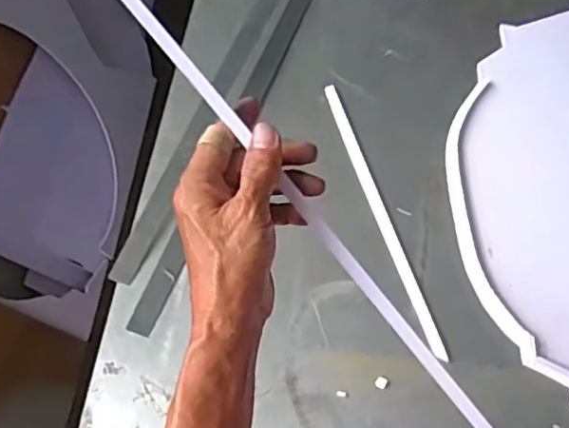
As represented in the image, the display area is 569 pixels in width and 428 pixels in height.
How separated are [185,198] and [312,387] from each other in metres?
0.316

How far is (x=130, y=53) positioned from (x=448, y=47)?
3.730 feet

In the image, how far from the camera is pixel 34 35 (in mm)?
1539

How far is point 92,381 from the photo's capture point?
659mm

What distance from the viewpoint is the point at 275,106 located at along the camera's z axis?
81.9cm

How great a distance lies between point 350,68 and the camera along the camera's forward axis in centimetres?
84.1

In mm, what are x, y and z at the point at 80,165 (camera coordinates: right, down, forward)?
(-482, -106, 1598)

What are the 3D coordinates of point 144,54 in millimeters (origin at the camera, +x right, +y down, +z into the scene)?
(-355, -411, 1771)

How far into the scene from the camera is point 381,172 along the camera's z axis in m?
0.743

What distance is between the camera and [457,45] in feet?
2.744

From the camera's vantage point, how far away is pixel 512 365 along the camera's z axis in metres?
0.606

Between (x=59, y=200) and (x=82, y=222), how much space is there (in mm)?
75

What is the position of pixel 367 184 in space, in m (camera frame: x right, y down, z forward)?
(0.104, -0.033, 0.740)

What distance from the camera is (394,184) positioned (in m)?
0.734

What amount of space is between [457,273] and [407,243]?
68 mm

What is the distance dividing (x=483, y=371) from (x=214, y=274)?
14.57 inches

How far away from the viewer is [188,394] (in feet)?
1.176
